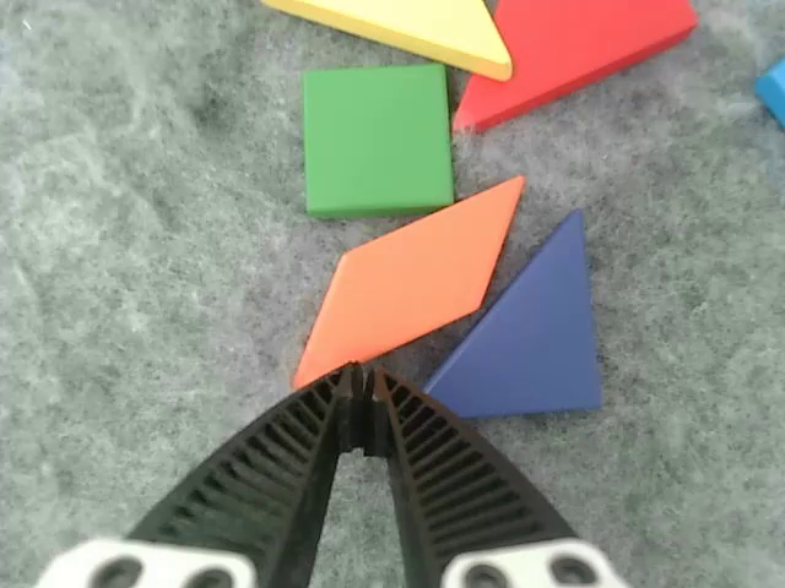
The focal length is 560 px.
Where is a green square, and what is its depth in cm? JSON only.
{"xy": [377, 121], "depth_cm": 13.9}
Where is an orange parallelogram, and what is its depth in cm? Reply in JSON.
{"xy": [421, 276], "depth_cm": 13.4}
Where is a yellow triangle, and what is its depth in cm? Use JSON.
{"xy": [450, 31], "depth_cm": 13.6}
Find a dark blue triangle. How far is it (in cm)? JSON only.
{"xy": [528, 360], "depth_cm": 13.2}
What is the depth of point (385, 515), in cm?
13.8
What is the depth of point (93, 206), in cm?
14.1
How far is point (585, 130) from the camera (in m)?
0.148
